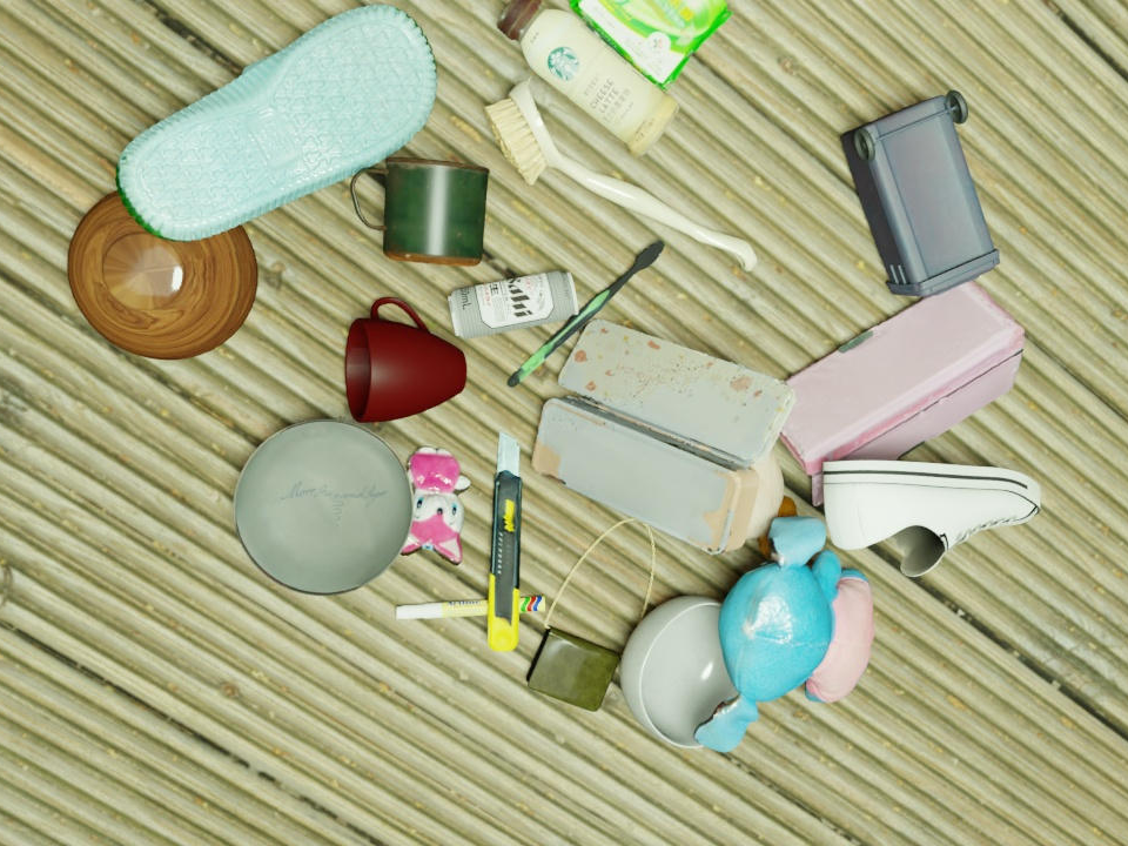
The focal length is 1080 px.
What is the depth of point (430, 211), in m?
0.85
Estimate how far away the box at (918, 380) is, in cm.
100.7
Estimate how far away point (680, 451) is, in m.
0.87
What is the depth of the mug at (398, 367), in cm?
91.6
